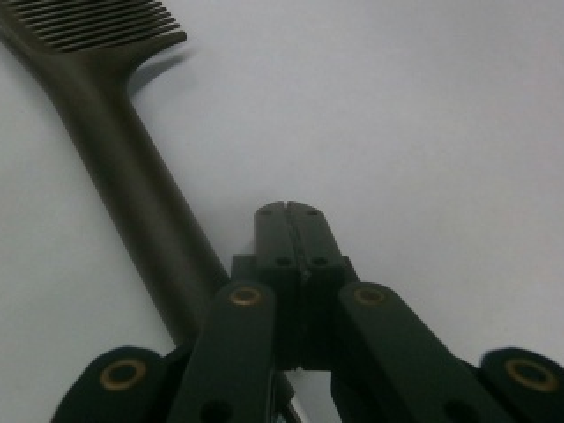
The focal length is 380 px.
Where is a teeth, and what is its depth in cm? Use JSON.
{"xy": [78, 25], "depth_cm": 10.0}
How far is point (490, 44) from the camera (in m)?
0.159
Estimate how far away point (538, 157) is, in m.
0.146
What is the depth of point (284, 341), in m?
0.077
